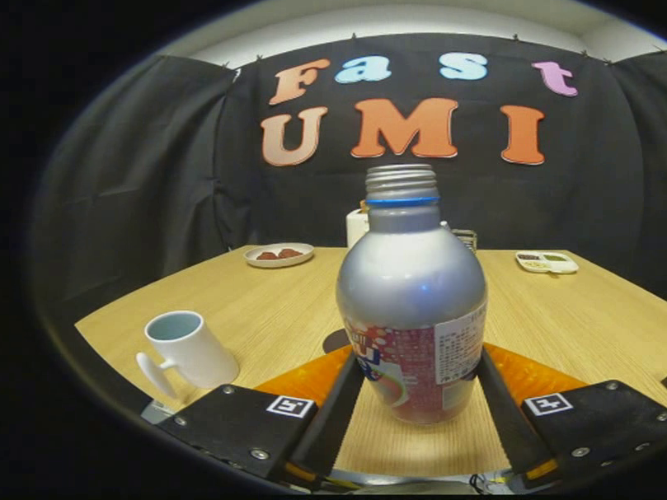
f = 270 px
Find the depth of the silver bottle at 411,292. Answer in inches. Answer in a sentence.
The depth of the silver bottle at 411,292 is 3.6 in.
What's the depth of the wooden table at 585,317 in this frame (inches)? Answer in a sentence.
The z-distance from the camera to the wooden table at 585,317 is 10.4 in.
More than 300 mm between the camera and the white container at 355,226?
Yes.
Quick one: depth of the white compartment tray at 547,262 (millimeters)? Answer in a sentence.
Measured from the camera, the white compartment tray at 547,262 is 507 mm away.
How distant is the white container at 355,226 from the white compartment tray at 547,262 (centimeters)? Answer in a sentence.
The actual distance between the white compartment tray at 547,262 and the white container at 355,226 is close to 50.6 cm.
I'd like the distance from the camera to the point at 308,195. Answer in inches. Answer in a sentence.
The point at 308,195 is at a depth of 39.3 in.
